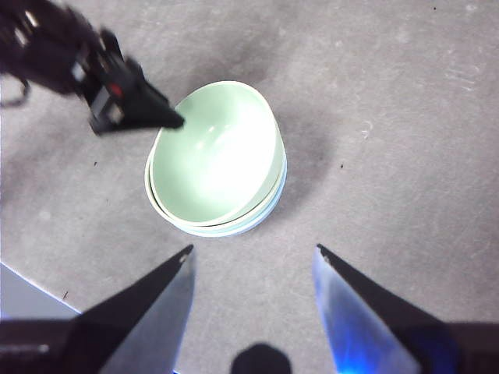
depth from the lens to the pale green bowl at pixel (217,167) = 38 centimetres
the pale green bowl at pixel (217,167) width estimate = 13 centimetres
